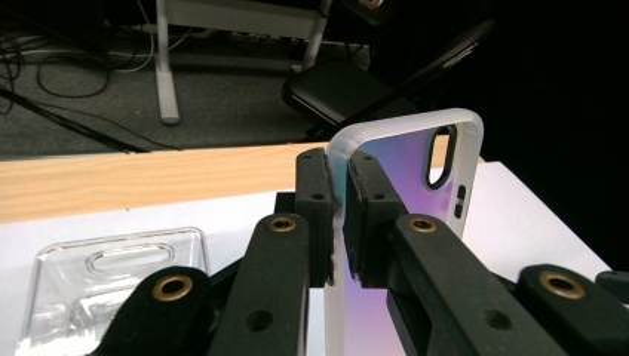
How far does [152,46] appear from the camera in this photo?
4.949 feet

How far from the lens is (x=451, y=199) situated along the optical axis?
0.459 ft

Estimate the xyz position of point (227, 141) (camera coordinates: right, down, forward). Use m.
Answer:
(-0.356, -0.149, 1.352)

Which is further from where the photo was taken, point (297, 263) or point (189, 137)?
point (189, 137)

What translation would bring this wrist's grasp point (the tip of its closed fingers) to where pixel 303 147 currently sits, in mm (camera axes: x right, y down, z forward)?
(-24, -51, 373)

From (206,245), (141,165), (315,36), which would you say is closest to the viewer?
(206,245)

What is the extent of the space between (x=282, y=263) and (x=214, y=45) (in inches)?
80.33

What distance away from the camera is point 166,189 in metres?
0.365

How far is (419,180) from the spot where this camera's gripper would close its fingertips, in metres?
0.042

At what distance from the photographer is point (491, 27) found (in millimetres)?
764

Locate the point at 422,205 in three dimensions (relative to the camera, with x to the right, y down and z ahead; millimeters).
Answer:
(49, 13, 144)

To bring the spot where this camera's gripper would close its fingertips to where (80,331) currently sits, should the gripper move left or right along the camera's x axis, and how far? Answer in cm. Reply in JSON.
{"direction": "left", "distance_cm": 18.0}

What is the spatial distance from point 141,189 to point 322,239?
13.08 inches

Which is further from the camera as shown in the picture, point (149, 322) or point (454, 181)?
point (454, 181)

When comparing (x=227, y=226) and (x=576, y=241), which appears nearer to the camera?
(x=227, y=226)

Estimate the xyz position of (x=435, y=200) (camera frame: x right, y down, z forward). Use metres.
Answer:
(0.055, 0.011, 0.142)

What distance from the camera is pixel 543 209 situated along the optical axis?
1.696 ft

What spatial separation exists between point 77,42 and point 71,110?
32.8 centimetres

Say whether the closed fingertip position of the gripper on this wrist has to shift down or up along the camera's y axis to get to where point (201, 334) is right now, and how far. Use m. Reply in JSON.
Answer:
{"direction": "down", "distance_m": 0.020}

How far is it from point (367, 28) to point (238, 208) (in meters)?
2.112

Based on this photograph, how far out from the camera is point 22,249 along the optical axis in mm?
259

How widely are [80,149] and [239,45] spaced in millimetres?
1143

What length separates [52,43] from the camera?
4.690ft

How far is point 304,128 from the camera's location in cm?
156.0

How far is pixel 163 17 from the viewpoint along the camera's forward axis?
4.361ft

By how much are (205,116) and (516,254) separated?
1.294 m

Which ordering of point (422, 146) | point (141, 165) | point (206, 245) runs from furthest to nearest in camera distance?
1. point (141, 165)
2. point (206, 245)
3. point (422, 146)
